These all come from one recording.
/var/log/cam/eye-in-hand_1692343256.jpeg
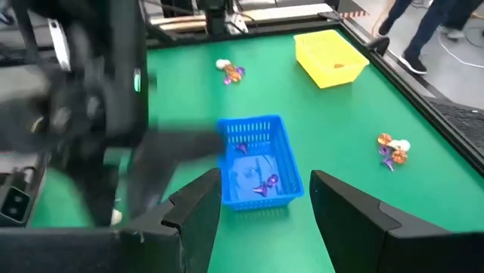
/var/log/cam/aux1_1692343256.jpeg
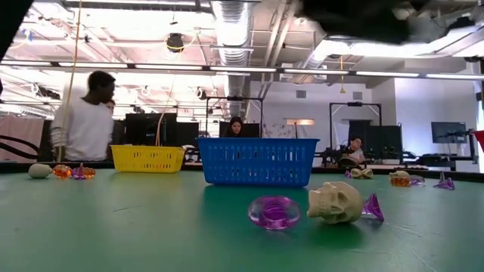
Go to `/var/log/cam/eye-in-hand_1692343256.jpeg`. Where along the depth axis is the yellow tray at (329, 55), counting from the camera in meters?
0.633 m
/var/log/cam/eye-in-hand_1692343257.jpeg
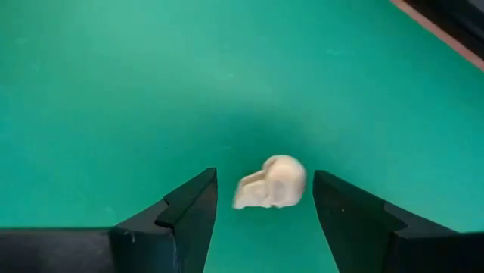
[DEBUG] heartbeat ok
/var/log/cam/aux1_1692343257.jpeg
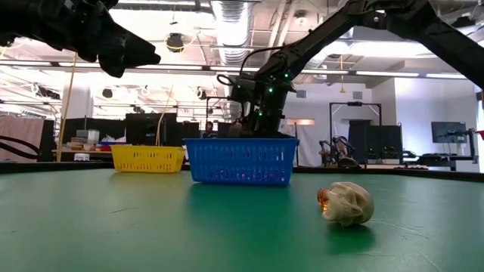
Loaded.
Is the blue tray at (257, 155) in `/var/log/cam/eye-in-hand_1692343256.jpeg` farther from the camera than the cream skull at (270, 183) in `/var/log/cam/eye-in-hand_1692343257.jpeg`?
yes
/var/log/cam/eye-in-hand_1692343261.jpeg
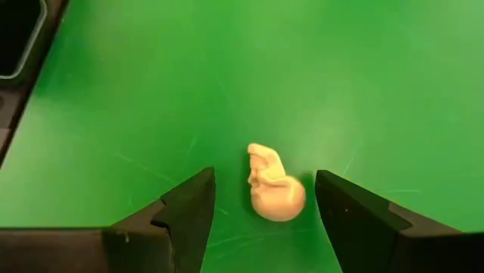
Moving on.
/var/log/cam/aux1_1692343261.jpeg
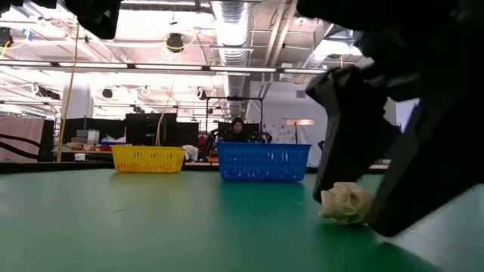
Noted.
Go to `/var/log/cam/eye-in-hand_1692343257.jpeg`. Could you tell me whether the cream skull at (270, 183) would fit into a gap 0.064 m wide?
yes
